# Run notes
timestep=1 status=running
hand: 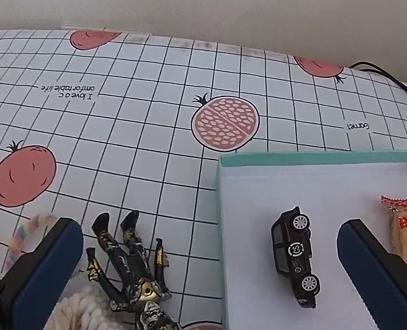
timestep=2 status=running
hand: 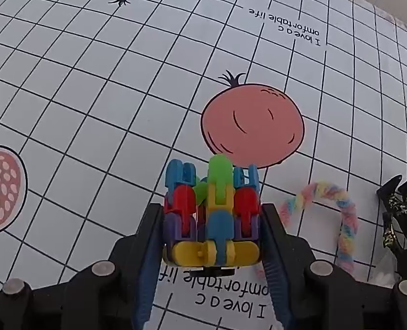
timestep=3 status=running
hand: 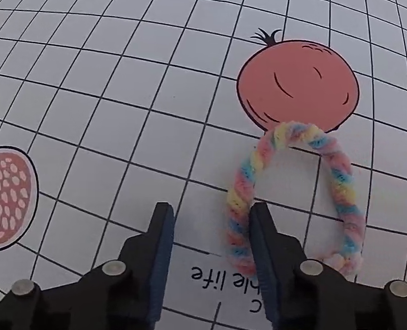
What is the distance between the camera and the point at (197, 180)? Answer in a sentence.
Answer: The estimated depth of the point at (197, 180) from the camera is 13.1 cm.
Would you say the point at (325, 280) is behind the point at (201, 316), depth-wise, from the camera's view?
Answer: no
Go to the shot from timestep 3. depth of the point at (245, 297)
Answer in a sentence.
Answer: Relative to the camera, the point at (245, 297) sits at a depth of 11.5 cm.
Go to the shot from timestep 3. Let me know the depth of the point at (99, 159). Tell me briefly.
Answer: The point at (99, 159) is at a depth of 13.4 cm.
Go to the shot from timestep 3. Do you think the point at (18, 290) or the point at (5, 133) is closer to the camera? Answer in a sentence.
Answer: Of the point at (5, 133) and the point at (18, 290), the one nearer the lens is the point at (18, 290).
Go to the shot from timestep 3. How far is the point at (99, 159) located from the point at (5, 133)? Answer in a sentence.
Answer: The distance from the point at (99, 159) to the point at (5, 133) is 6.0 cm.
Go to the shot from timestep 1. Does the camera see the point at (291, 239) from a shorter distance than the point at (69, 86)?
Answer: yes
